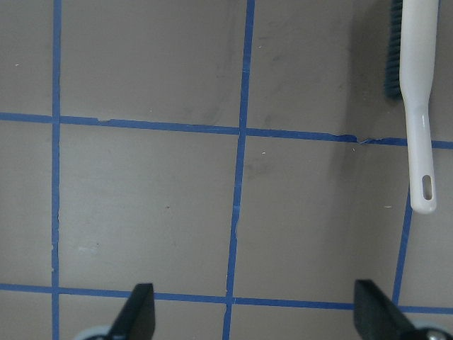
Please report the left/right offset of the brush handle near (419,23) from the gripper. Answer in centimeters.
20.3 cm to the right.
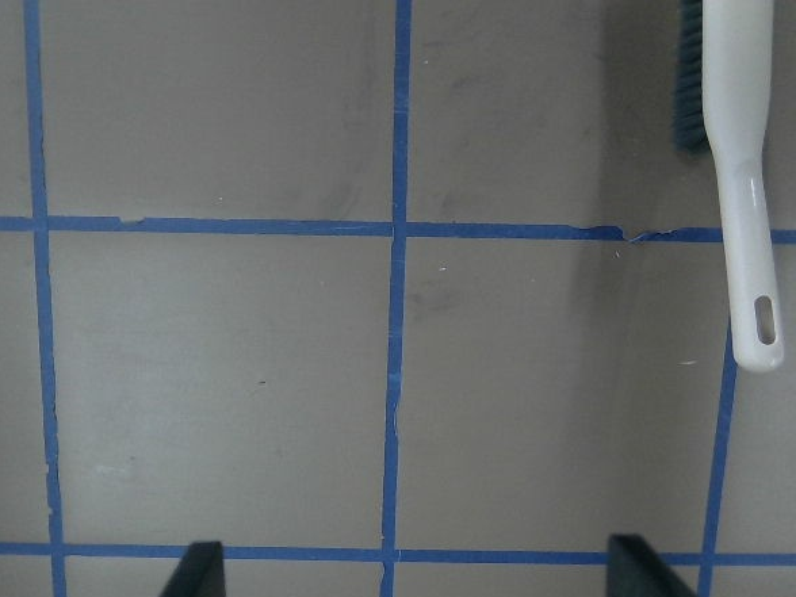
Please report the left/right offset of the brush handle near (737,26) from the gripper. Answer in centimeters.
20.1 cm to the right.
